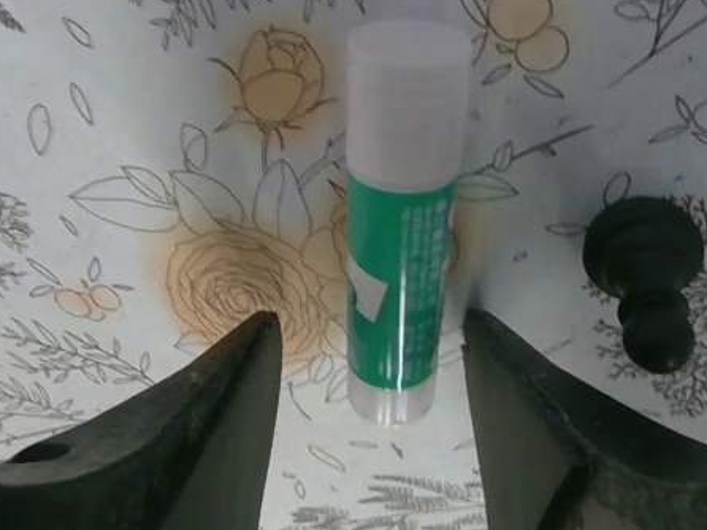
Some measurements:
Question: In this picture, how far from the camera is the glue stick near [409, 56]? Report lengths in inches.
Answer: 4.0 in

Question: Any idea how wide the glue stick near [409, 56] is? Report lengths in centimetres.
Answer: 1.8 cm

